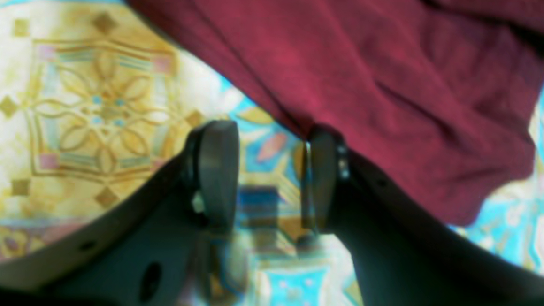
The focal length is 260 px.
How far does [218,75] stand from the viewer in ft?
0.376

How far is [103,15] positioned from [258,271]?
0.132m

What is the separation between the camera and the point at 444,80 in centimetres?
13.2

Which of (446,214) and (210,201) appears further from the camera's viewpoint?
(446,214)

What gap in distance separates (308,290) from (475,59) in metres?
0.147

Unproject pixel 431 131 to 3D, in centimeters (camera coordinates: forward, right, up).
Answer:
(13.3, 8.2, 1.1)

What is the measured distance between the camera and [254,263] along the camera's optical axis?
4.84 inches

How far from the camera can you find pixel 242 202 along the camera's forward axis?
0.121m

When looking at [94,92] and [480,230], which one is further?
[480,230]

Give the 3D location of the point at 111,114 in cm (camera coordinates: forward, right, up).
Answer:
(10.9, -6.8, 1.6)

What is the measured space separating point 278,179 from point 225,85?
0.164 feet

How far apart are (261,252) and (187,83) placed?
0.085 m

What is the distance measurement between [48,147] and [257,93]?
9.1 centimetres

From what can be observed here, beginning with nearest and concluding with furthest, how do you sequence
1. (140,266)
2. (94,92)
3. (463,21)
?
1. (140,266)
2. (94,92)
3. (463,21)

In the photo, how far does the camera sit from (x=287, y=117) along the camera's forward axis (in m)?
0.121

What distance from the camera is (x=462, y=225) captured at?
5.44 inches

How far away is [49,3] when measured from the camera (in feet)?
0.334

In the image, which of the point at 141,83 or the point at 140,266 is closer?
the point at 140,266

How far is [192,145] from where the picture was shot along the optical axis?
83 millimetres

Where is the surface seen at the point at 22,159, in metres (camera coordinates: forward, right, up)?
(0.104, -0.103, -0.003)

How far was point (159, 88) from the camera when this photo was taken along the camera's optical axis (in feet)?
0.364

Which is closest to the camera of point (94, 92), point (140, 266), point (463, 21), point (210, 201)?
point (140, 266)

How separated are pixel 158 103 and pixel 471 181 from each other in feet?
0.530
